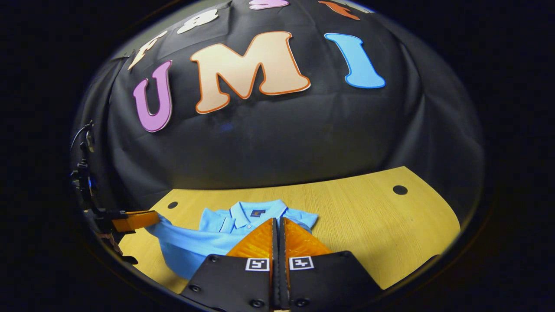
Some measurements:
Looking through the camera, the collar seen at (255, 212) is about 36 cm away.
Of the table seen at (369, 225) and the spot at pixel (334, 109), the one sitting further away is the spot at pixel (334, 109).
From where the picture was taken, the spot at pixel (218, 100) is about 34 cm away.
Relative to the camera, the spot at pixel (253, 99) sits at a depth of 34 cm.
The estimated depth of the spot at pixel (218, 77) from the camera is 31 cm.
